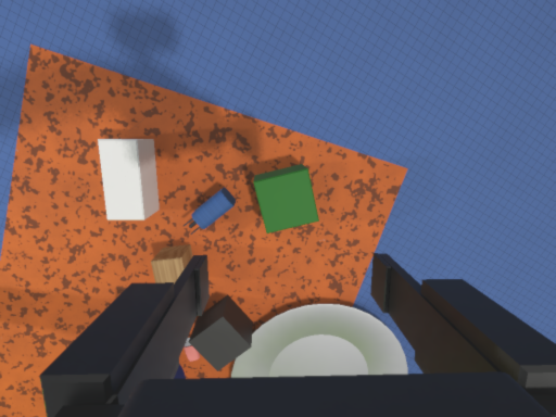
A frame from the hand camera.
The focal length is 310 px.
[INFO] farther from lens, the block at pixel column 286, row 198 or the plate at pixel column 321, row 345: The plate.
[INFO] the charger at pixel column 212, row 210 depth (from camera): 34.8 cm.
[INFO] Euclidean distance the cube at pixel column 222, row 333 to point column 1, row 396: 34.3 cm.
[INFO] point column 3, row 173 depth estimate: 36.7 cm.
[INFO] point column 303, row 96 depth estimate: 36.3 cm.
